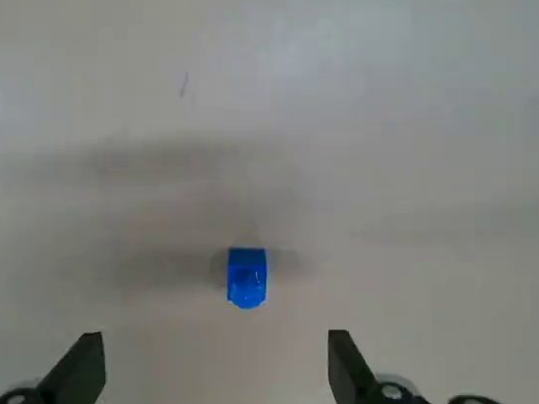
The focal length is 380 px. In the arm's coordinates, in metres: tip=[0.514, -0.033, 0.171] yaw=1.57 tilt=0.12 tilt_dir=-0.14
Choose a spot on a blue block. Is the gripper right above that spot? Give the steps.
Blue block: at (246, 261)
Spot straight below the gripper: (233, 219)
Gap right in the image ≈ 0.010 m
Gap up in the image ≈ -0.027 m
Image right, in the arm's axes = (cos(yaw), sin(yaw)) = (cos(1.57), sin(1.57)) = (0.001, 1.000)
Image up, in the arm's axes = (-sin(yaw), cos(yaw)) = (-1.000, 0.001)
Move = gap right × image right + gap up × image up = 0.010 × (0.001, 1.000) + (-0.027) × (-1.000, 0.001) = (0.027, 0.010) m
Goal = tip + move = (0.514, -0.033) + (0.027, 0.010) = (0.541, -0.023) m
Distance to move = √(0.027² + 0.010²) = 0.029 m
Lined up (within 0.02 m)? 0.029 ≥ 0.02, so no
